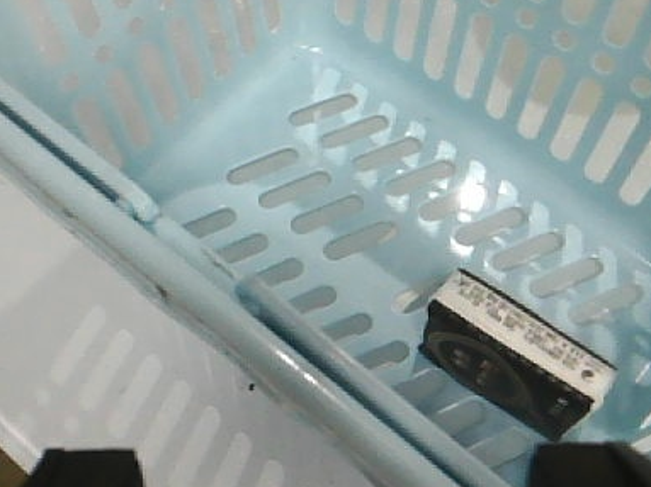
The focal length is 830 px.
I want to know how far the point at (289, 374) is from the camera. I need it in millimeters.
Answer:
The point at (289, 374) sits 196 mm from the camera.
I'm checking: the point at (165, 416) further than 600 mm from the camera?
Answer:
No
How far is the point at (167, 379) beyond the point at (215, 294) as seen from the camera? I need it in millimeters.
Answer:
The additional distance from the camera to the point at (167, 379), beyond the point at (215, 294), is 184 mm.
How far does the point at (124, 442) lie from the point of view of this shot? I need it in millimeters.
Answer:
Seen from the camera, the point at (124, 442) lies at a depth of 376 mm.
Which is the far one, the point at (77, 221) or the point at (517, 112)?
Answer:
Comparing how far the point at (77, 221) and the point at (517, 112) are from the camera, the farther is the point at (517, 112).
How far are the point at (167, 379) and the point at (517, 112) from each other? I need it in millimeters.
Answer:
Between the point at (167, 379) and the point at (517, 112), the distance is 208 mm.
